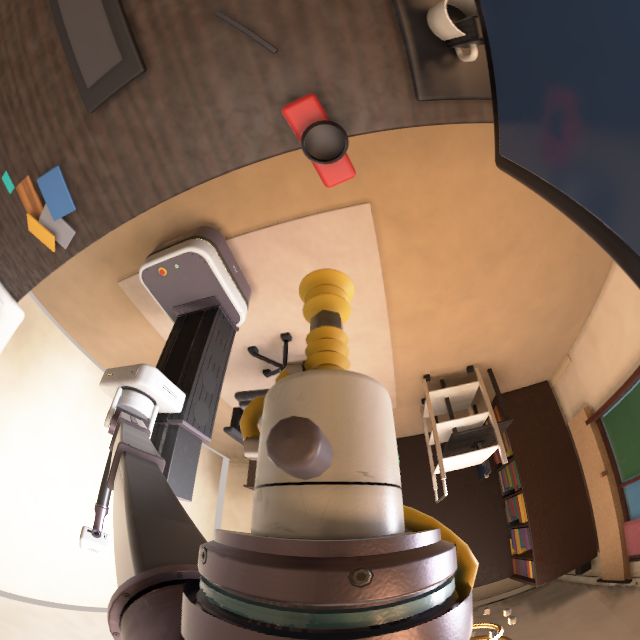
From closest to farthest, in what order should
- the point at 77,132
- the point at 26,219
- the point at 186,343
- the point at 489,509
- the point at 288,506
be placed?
the point at 288,506
the point at 77,132
the point at 26,219
the point at 186,343
the point at 489,509

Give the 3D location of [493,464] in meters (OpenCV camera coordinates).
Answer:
(2.240, 1.866, 2.772)

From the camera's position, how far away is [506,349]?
6.865ft

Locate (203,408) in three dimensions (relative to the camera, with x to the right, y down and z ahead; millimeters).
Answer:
(-500, 379, 1082)

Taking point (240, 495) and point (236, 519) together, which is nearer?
point (236, 519)

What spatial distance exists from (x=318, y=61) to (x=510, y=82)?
29.8 cm

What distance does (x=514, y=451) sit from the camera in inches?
86.66

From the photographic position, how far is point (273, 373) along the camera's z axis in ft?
6.972

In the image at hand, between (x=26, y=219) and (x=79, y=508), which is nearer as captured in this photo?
(x=26, y=219)

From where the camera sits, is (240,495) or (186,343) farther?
(240,495)

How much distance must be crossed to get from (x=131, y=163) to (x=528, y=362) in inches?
126.32

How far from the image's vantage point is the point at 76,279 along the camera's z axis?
5.023ft

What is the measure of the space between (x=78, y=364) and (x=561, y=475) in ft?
17.062

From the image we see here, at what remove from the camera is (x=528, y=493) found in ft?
6.048

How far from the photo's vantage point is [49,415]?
1.631 meters

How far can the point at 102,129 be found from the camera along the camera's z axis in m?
0.349

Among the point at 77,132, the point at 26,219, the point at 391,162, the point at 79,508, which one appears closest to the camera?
the point at 77,132

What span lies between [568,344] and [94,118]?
11.741ft

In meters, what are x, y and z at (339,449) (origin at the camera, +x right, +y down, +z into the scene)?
(0.004, 0.029, 0.057)

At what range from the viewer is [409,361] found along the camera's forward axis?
217.6cm

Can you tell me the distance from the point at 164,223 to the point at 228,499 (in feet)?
14.291

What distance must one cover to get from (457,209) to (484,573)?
3757 mm

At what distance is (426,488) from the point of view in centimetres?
287.3
